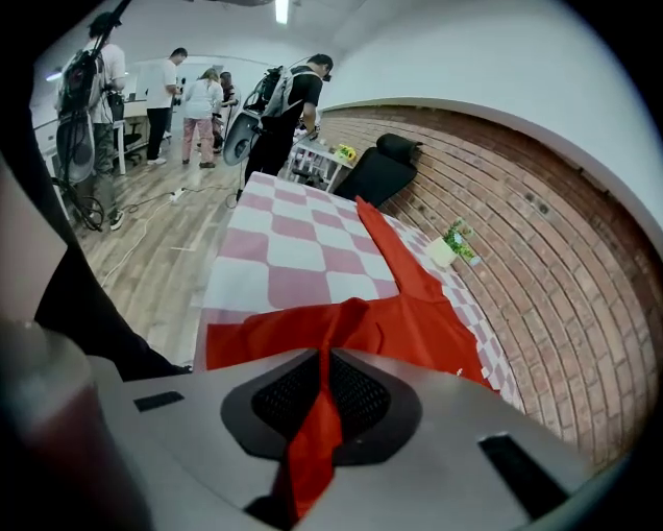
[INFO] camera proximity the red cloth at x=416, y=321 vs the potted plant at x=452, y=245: red cloth
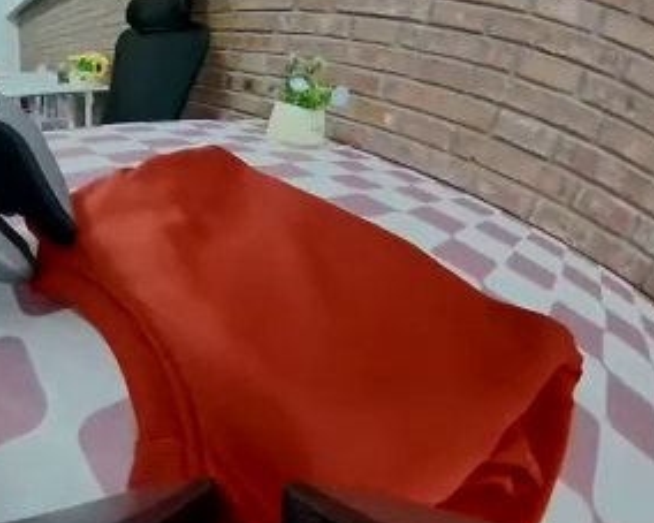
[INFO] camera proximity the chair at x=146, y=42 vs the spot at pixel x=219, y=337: spot at pixel x=219, y=337
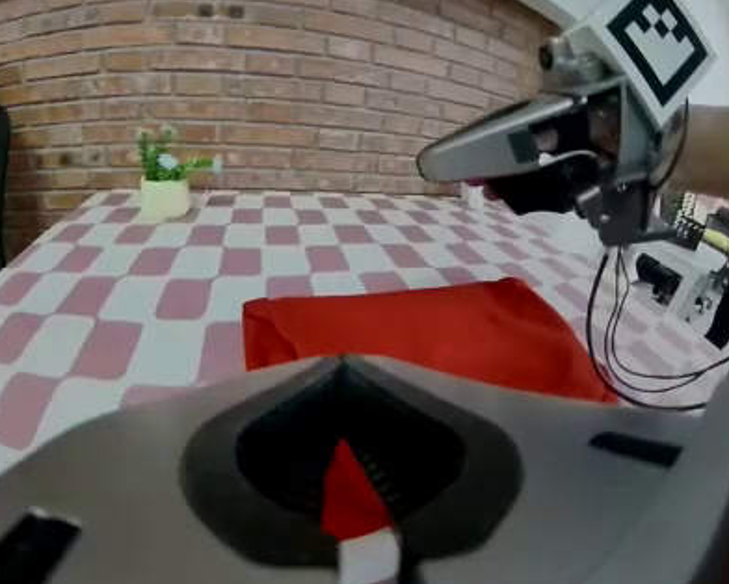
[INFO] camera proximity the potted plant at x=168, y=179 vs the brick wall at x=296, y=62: potted plant
